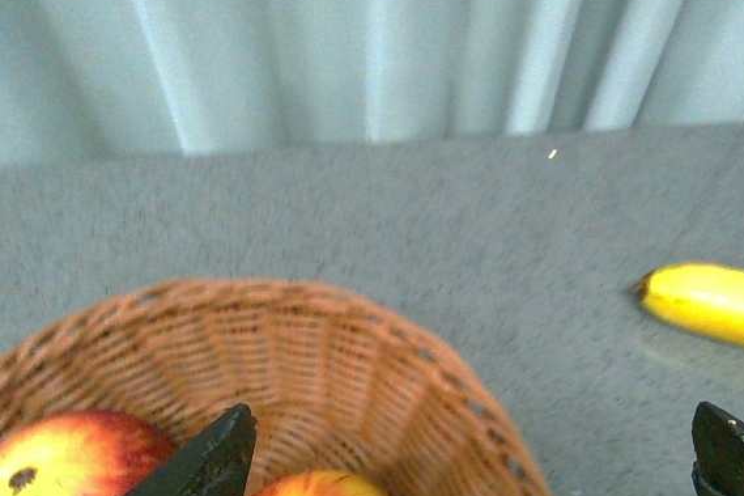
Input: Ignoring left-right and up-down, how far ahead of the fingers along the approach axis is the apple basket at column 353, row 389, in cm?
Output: approx. 10.9 cm
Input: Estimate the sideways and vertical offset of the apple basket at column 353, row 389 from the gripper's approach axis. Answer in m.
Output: left by 0.038 m, down by 0.084 m
